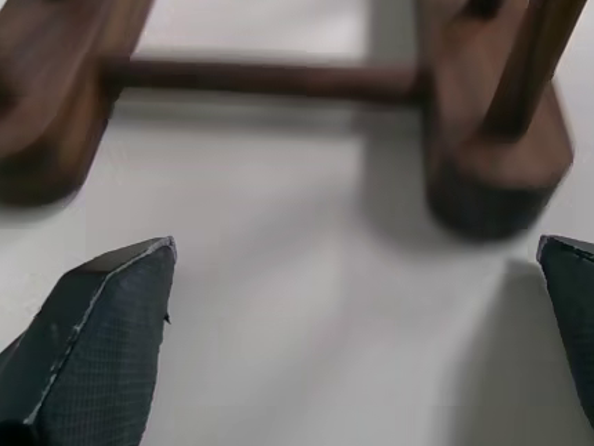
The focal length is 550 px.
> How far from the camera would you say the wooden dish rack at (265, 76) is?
11.8 centimeters
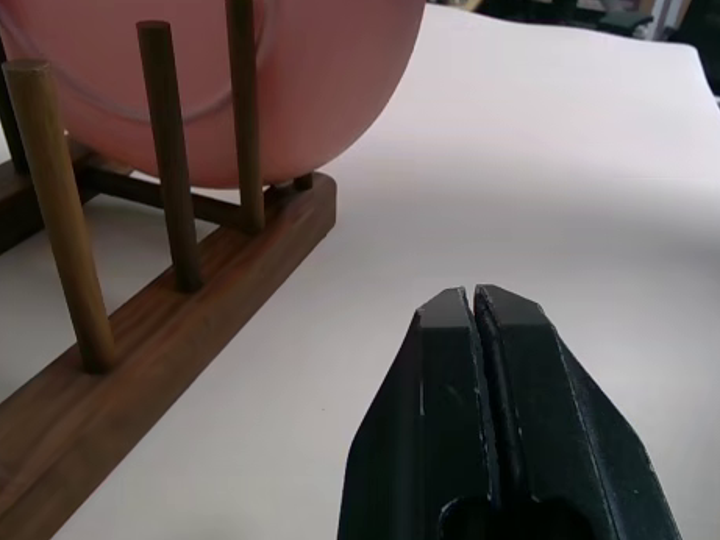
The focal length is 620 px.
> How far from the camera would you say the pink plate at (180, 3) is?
18.9 centimeters
